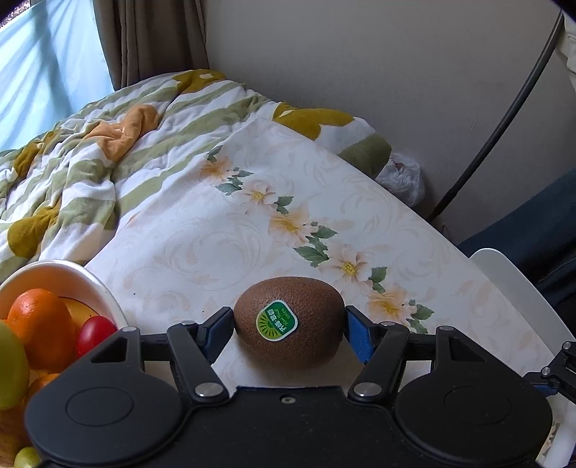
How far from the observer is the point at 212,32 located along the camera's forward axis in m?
0.79

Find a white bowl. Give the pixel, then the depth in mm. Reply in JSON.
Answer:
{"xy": [104, 291], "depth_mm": 130}

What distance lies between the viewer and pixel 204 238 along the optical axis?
0.640 ft

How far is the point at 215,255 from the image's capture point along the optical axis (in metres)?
0.19

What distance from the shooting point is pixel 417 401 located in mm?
50

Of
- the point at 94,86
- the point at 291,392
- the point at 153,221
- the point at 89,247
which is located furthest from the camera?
the point at 94,86

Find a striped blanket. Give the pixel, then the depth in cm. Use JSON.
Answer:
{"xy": [108, 144], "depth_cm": 50.2}

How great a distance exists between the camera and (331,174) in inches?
9.06

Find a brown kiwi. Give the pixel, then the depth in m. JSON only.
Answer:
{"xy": [288, 320], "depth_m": 0.124}

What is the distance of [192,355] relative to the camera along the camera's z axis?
0.254 ft

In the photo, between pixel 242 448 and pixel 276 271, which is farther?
pixel 276 271

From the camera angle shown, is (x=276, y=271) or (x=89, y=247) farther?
(x=89, y=247)

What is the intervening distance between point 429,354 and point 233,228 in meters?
0.16

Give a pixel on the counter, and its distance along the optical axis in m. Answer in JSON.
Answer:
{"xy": [216, 234], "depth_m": 0.198}

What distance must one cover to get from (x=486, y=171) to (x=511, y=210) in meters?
0.11

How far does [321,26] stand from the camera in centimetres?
53.6

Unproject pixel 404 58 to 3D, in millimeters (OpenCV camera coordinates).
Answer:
(269, -450, 463)

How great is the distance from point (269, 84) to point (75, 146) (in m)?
0.67

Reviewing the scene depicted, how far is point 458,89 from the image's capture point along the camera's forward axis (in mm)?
420

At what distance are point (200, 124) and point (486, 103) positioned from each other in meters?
0.67

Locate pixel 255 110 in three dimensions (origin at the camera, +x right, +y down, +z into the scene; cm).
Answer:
(-8.4, -35.9, 61.3)
